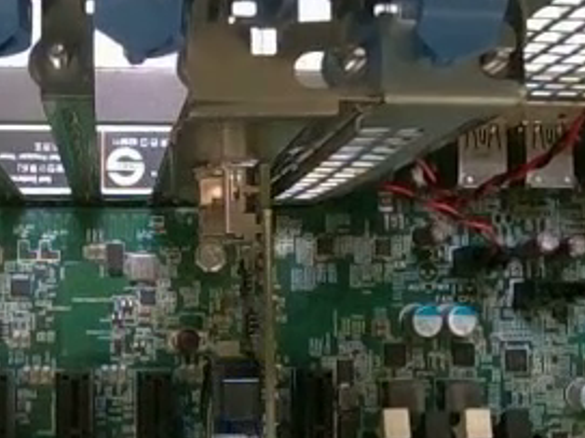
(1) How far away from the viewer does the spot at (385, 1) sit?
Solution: 12.0 cm
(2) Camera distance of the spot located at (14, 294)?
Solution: 21.3 cm
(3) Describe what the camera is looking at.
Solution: The view shows the inside of an electronic device, with green circuit boards covered in small components. Metal brackets with screws and blue parts run along the top, next to perforated metal panels. Thin red wires cross the upper right.
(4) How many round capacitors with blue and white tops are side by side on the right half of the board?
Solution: There are two capacitors with blue and white tops.
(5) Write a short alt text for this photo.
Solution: Close-up of green circuit boards beneath metal brackets and vented panels inside an electronic device.
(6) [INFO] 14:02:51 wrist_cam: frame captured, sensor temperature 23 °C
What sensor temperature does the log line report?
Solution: The log line reports a sensor temperature of 23 °C.
